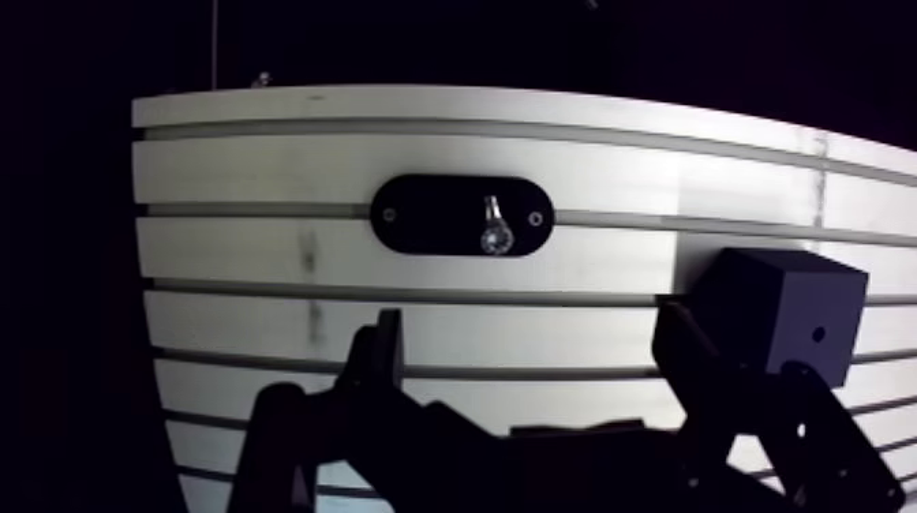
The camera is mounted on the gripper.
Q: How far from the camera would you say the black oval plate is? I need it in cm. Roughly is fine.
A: 29 centimeters
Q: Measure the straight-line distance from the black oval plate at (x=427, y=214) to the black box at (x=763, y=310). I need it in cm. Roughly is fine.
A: 20 centimeters
